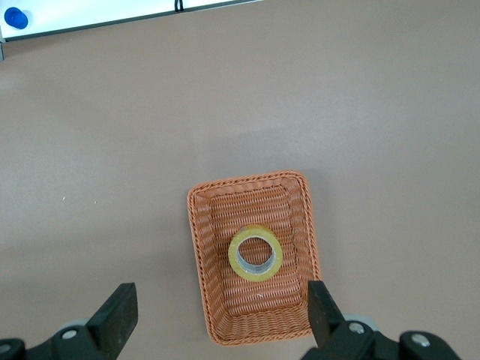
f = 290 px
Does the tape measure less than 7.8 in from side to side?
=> yep
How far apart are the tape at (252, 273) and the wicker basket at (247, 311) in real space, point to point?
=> ~4.0 in
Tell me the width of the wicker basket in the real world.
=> ~9.6 in
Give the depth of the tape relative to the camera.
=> ~23.8 in
